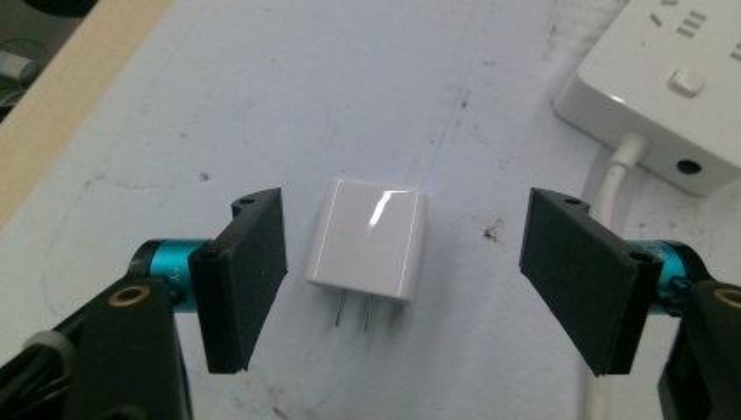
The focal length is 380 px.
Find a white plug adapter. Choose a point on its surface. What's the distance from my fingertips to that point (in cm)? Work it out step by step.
Where the fingertips would meet: pixel (403, 235), depth: about 11.4 cm
White plug adapter: pixel (366, 251), depth: about 16.2 cm
Ahead = object depth - fingertip depth = 16.2 - 11.4 = 4.8 cm
Right of the fingertips: about -1.2 cm
Down from the fingertips: about 1.0 cm
Straight-line distance = sqrt(ahead^2 + right^2 + down^2) = sqrt(4.8^2 + (-1.2)^2 + 1.0^2) = 5.0 cm
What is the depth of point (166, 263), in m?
0.080
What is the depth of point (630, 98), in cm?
17.3
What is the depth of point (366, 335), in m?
0.178
